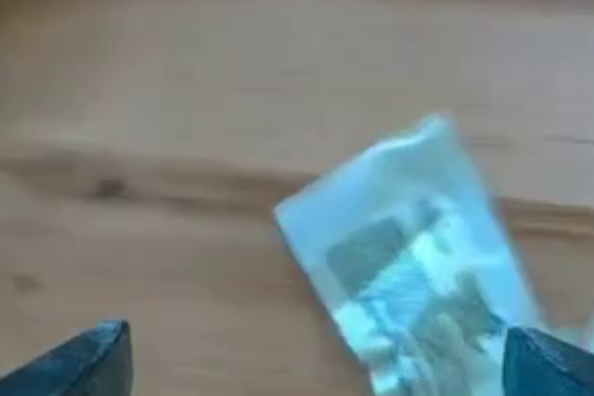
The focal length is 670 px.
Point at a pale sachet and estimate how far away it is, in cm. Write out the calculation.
Location: (390, 227)
Opposite edges: (344, 336), (510, 249)
Size in pixels = √((510 - 344)² + (336 - 249)²) = 187 px
True size ≈ 3.5 cm
Depth = focal length · true size / size in pixels = 670 · 3.5 / 187 = 12.5 cm
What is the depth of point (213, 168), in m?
0.127
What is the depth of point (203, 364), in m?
0.138
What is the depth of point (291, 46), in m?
0.119
